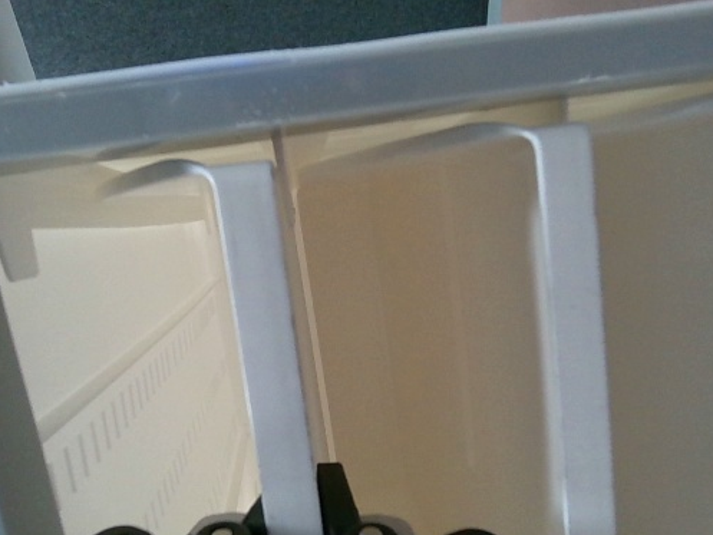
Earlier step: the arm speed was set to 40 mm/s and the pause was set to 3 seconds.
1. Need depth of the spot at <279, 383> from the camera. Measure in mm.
111
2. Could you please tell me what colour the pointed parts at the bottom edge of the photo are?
Black
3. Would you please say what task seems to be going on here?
The gripper seems to be reaching towards a pale plastic storage unit.
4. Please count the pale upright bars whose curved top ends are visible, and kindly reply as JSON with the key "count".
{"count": 2}
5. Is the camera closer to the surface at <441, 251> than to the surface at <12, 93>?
No.
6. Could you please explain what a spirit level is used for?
A spirit level is used to check whether a surface is perfectly horizontal or vertical.
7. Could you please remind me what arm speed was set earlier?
The arm speed was set to 40 mm/s.
